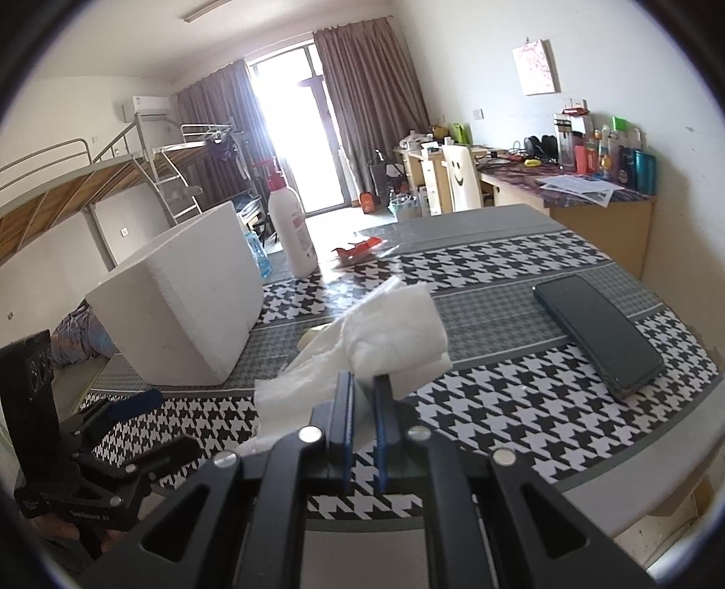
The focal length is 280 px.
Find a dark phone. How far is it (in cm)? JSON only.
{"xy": [598, 330], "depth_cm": 18.7}
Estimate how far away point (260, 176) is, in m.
3.30
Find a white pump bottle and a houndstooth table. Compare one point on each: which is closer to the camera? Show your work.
White pump bottle: at (289, 226), depth ≈ 39.6 cm
Houndstooth table: at (498, 399), depth ≈ 18.7 cm
Comparison: 18.7 < 39.6
Answer: houndstooth table
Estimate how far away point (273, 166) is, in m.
0.37
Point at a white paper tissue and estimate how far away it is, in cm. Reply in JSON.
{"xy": [385, 335], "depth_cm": 12.6}
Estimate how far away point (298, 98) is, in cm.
295.8
